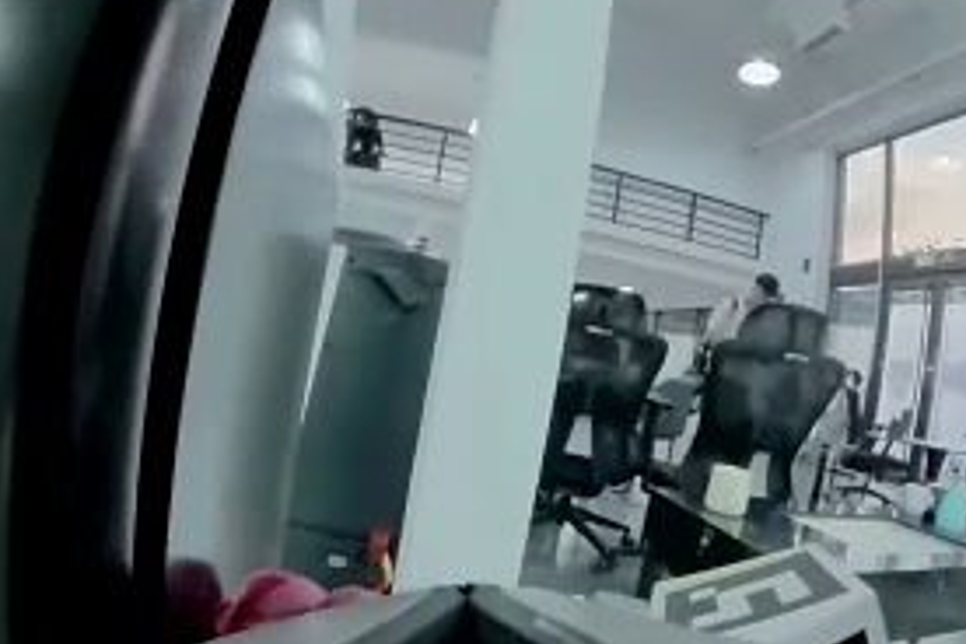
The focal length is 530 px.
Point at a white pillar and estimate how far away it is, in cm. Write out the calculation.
Location: (495, 372)
Opposite edges: (469, 182), (583, 202)
Size in pixels = sqrt((583 - 469)**2 + (202 - 182)**2) = 116 px
Physical size ~ 21.4 cm
Distance from the camera = focal length * physical size / size in pixels = 530 * 21.4 / 116 = 97.8 cm
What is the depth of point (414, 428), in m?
1.355
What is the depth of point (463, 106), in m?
6.532
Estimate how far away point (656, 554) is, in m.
1.101
